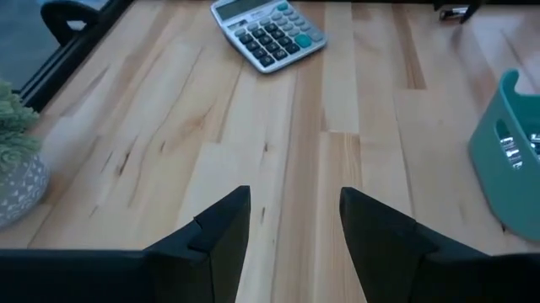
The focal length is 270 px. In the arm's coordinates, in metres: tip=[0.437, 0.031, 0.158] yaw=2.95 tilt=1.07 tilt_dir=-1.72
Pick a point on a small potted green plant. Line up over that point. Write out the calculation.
Small potted green plant: pixel (19, 114)
Going straight down, the gripper lands at: (301, 297)
Offset right in the picture ≈ -0.229 m
Offset up in the picture ≈ 0.119 m
Picture right, in the arm's axes = (cos(yaw), sin(yaw)) = (cos(2.95), sin(2.95)) = (-0.982, 0.190)
Picture up, in the arm's axes = (-sin(yaw), cos(yaw)) = (-0.190, -0.982)
Move = offset right · picture right + offset up · picture up = -0.229 · (-0.982, 0.190) + 0.119 · (-0.190, -0.982) = (0.202, -0.160) m
Goal = tip + move = (0.437, 0.031) + (0.202, -0.160) = (0.639, -0.129) m
Distance to move = √(0.202² + (-0.160)²) = 0.258 m
Lined up already (within 0.02 m)? 0.258 ≥ 0.02, so no
